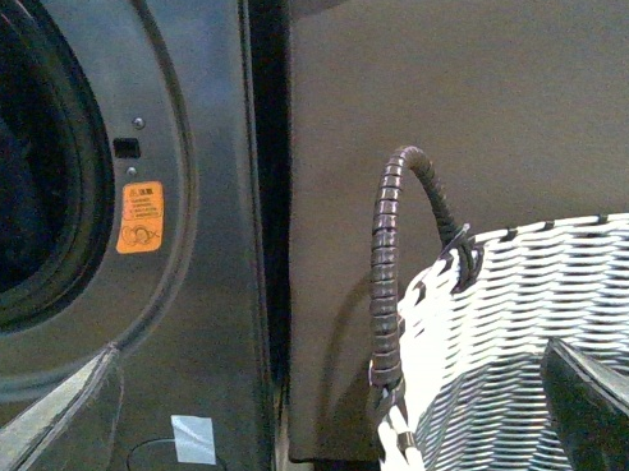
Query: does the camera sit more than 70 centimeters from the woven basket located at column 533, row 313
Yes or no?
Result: no
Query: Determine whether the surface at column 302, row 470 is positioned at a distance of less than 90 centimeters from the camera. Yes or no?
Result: yes
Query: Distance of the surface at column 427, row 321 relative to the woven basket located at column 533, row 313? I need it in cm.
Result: 14.0 centimeters
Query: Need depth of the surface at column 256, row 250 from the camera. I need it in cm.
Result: 39.4 centimeters
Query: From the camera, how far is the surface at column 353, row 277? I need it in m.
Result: 0.427 meters
